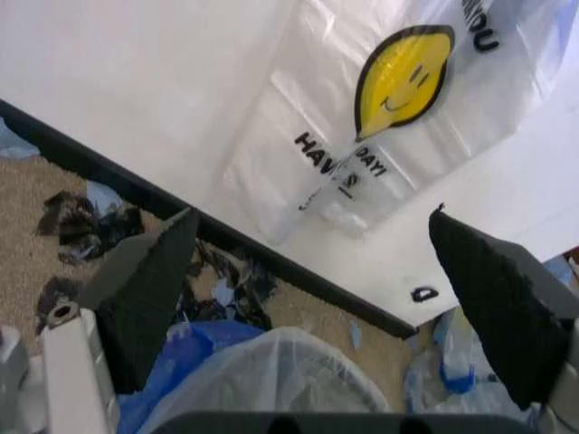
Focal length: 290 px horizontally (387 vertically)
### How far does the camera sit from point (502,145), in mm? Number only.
411

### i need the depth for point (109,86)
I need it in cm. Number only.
35.9

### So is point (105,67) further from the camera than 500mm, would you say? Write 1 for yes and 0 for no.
0

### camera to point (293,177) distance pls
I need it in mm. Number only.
310

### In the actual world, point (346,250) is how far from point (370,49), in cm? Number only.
34.5

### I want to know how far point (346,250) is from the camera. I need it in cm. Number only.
56.5

